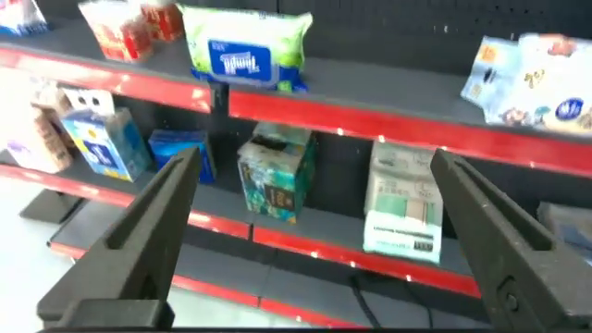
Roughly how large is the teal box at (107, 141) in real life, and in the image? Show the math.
Actual size ~ 21.0 cm
Edges: (93, 112), (126, 179)
Size in pixels = sqrt((126 - 93)**2 + (179 - 112)**2) = 75 px
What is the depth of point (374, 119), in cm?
45.3
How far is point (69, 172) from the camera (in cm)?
95.1
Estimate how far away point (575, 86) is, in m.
0.350
